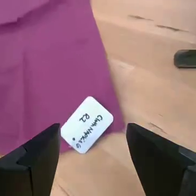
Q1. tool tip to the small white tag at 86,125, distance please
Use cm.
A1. 5.5

